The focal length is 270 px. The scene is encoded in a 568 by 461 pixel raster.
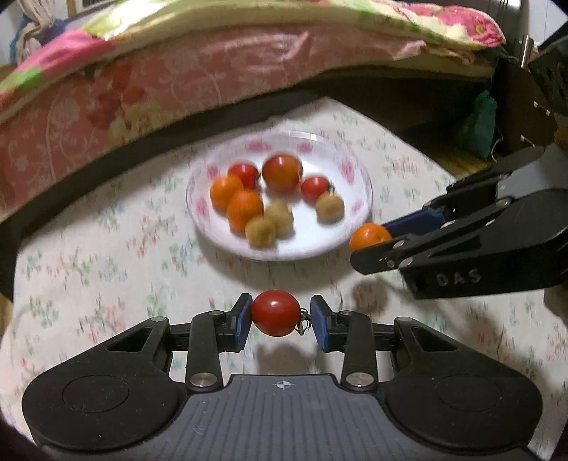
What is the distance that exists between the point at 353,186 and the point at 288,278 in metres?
0.12

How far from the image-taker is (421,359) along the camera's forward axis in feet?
0.21

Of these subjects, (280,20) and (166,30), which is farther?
(280,20)

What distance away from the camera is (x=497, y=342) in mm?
172

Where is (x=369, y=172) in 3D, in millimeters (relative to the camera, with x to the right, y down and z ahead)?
(106, -84, 310)

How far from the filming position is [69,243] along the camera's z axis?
23.9 cm

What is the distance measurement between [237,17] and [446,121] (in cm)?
83.3

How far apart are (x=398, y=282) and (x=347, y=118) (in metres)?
0.29

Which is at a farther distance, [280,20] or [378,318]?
[280,20]

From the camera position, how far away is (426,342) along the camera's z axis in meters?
0.08

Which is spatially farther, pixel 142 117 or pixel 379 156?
pixel 379 156

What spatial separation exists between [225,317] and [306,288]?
11.5 centimetres

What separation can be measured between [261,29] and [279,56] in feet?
0.18

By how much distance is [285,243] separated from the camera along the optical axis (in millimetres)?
236

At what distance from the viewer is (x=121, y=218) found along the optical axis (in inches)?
10.43

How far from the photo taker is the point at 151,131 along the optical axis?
29.5 cm

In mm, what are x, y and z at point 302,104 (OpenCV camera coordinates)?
(32, -224, 398)

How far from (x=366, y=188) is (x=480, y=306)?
0.16 m

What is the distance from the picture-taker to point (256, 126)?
0.37 meters

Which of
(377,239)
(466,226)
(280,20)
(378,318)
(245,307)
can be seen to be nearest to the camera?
(466,226)

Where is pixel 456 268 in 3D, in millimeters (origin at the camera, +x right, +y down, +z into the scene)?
(67, 11, 87)

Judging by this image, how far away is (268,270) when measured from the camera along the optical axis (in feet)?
0.75

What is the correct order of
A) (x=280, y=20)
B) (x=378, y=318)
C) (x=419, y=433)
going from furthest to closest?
(x=280, y=20) > (x=378, y=318) > (x=419, y=433)
